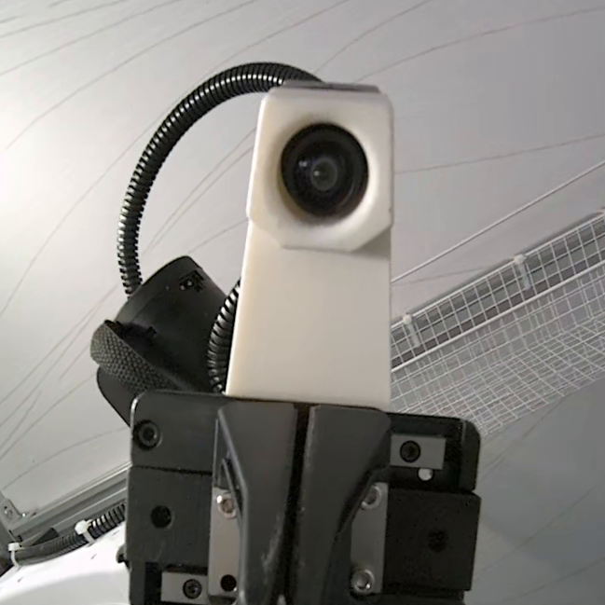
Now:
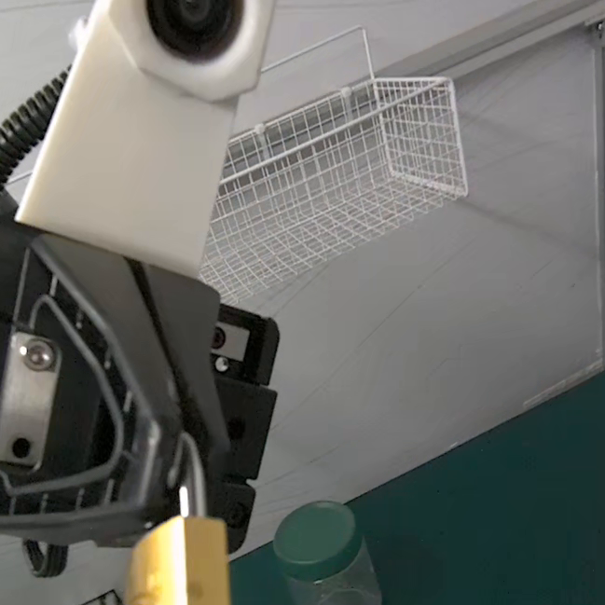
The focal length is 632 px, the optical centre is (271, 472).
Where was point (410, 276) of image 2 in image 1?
out of view
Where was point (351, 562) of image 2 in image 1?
out of view
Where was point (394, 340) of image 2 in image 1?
out of view
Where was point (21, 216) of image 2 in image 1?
moved
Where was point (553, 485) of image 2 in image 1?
out of view
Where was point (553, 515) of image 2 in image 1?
out of view
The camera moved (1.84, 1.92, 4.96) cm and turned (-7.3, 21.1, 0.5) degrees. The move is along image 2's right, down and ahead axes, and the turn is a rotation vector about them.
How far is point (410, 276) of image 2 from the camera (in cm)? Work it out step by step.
Same point in image 1: out of view, so can't triangulate
Depth ≈ 71.3 cm
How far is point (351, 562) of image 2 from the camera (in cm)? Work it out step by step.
Same point in image 1: out of view, so can't triangulate
Depth ≈ 57.3 cm
